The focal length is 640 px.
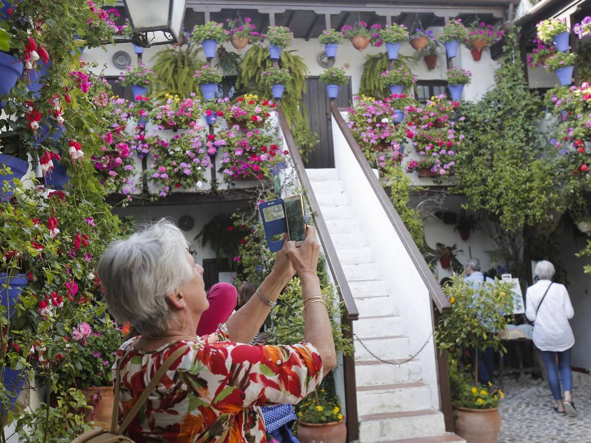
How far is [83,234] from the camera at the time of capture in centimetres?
363

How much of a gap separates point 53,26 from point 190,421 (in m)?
2.29

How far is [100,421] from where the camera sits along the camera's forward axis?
4.71m

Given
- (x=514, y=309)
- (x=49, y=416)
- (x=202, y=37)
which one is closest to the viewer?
(x=49, y=416)

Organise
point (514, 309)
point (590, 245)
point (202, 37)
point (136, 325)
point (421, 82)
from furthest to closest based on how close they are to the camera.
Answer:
point (421, 82)
point (202, 37)
point (590, 245)
point (514, 309)
point (136, 325)

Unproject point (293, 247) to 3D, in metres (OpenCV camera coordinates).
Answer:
(-0.01, 0.08, 1.91)

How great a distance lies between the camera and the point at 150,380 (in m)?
1.61

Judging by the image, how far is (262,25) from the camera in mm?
10676

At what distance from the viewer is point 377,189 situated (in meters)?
7.44

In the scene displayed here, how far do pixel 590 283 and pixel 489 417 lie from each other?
5.68 meters

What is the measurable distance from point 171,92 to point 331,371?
5.37m

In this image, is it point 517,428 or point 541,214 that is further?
point 541,214

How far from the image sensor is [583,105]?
8.46 meters

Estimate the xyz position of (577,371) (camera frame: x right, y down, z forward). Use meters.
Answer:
(4.44, 2.37, 10.08)

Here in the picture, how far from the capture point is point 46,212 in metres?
3.14

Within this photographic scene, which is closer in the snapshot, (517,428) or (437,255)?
(517,428)

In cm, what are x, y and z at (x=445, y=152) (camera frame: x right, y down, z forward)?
(223, -102, 949)

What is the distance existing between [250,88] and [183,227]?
8.01 ft

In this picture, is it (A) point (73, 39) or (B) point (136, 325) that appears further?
(A) point (73, 39)

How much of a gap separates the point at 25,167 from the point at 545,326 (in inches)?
242

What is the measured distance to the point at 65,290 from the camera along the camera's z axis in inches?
133

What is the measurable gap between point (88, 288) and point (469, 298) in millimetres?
3533

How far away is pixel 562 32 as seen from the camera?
9.02 metres
